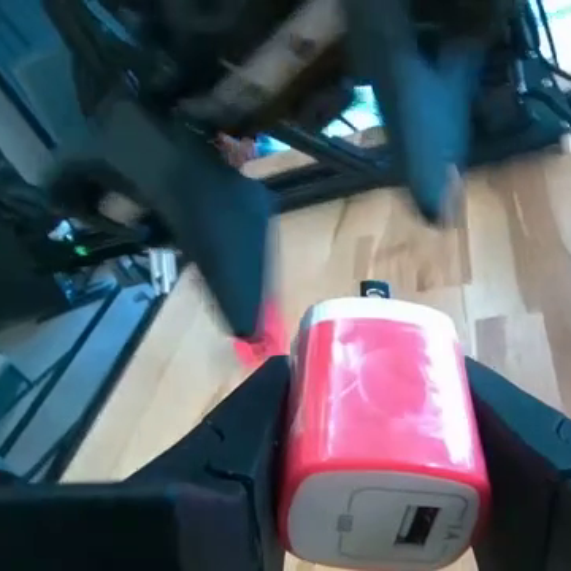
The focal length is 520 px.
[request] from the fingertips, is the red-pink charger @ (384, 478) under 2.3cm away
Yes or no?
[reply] No
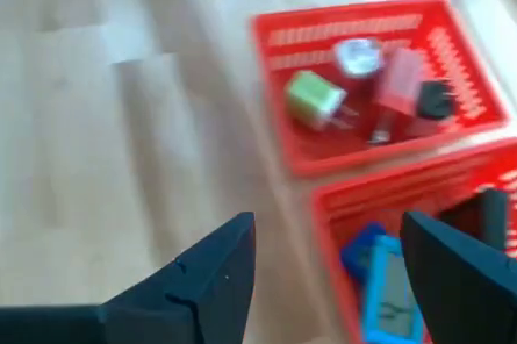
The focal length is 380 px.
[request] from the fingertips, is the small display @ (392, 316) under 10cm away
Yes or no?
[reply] No
